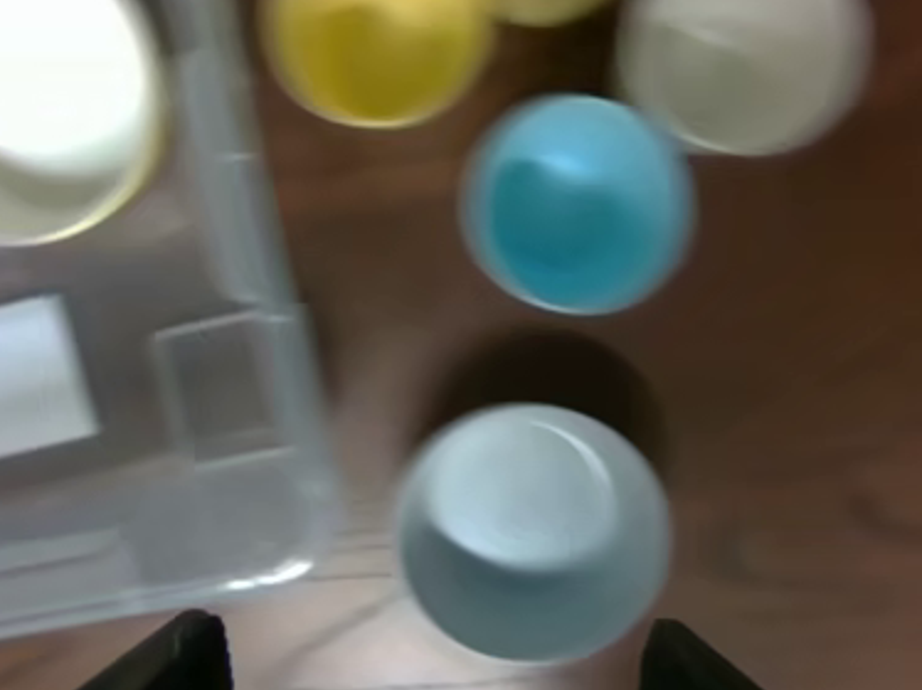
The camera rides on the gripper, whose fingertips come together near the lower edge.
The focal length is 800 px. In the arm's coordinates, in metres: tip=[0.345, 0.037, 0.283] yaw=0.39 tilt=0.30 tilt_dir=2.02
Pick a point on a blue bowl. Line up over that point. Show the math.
Blue bowl: at (575, 183)
Going straight down, the gripper lands at: (439, 380)
Error right in the picture: about 0.057 m
Error up in the picture: about 0.088 m
Picture right, in the arm's axes = (cos(yaw), sin(yaw)) = (cos(0.39), sin(0.39)) = (0.925, 0.380)
Picture up, in the arm's axes = (-sin(yaw), cos(yaw)) = (-0.380, 0.925)
Move = error right * picture right + error up * picture up = 0.057 * (0.925, 0.380) + 0.088 * (-0.380, 0.925) = (0.019, 0.103) m
Goal = tip + move = (0.345, 0.037) + (0.019, 0.103) = (0.364, 0.140) m
Length of the move = sqrt(0.019^2 + 0.103^2) = 0.105 m
Already lined up (within 0.02 m)? 0.105 >= 0.02, so no
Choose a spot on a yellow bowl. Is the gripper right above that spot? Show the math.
Yellow bowl: at (373, 11)
Going straight down, the gripper lands at: (439, 380)
Error right in the picture: about -0.027 m
Error up in the picture: about 0.154 m
Picture right, in the arm's axes = (cos(yaw), sin(yaw)) = (cos(0.39), sin(0.39)) = (0.925, 0.380)
Picture up, in the arm's axes = (-sin(yaw), cos(yaw)) = (-0.380, 0.925)
Move = error right * picture right + error up * picture up = -0.027 * (0.925, 0.380) + 0.154 * (-0.380, 0.925) = (-0.083, 0.132) m
Goal = tip + move = (0.345, 0.037) + (-0.083, 0.132) = (0.262, 0.169) m
Length of the move = sqrt((-0.083)^2 + 0.132^2) = 0.156 m
Lined up (within 0.02 m)? 0.156 >= 0.02, so no
